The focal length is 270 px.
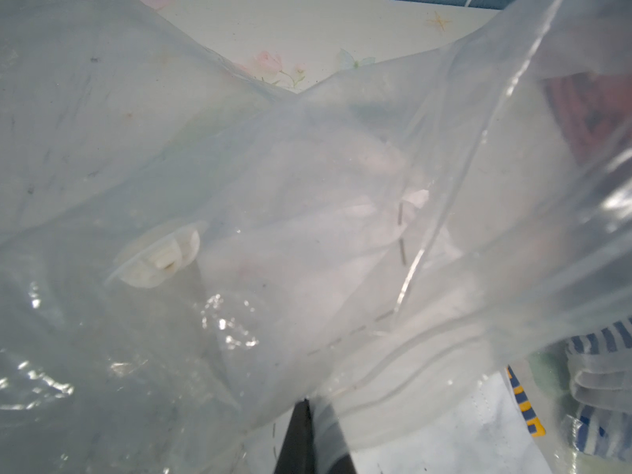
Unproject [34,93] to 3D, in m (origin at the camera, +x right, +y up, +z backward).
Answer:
(-0.235, 0.113, -0.222)

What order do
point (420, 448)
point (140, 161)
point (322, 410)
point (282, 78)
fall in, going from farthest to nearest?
point (282, 78) > point (140, 161) > point (420, 448) > point (322, 410)

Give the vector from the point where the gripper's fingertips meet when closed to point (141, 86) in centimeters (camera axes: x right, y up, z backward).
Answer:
(-15.6, 17.9, -14.6)

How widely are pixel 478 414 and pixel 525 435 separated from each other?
0.030 metres

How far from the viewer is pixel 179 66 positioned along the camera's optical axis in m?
0.254

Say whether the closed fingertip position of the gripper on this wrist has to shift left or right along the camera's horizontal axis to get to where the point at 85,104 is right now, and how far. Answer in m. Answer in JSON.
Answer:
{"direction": "left", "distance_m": 0.194}

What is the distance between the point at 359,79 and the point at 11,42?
316mm

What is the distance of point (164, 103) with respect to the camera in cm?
23.7

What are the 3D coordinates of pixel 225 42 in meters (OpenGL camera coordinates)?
(-0.092, 0.185, -0.275)

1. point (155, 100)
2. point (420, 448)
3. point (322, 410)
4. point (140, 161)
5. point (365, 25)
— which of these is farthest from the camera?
point (365, 25)

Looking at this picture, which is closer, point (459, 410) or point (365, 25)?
point (459, 410)

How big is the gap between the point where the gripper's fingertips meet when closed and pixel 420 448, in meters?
0.115

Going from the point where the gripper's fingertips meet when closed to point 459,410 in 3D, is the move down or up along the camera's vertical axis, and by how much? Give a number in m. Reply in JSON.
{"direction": "down", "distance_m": 0.051}

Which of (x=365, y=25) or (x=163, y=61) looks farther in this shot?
(x=365, y=25)

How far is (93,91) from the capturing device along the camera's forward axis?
23.1cm

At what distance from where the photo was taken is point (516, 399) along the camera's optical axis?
186mm

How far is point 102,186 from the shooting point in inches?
7.91

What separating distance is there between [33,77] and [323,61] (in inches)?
10.23

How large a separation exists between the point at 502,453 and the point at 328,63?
33.8cm

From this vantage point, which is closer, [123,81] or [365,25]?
[123,81]

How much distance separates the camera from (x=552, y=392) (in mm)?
188

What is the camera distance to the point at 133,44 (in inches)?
10.06

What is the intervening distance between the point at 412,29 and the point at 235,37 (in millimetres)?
210

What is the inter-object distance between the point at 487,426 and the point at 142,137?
1.060ft

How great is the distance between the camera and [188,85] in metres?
0.247

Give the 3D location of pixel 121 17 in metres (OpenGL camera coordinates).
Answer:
(-0.192, 0.203, -0.266)

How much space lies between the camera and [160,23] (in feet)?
0.889
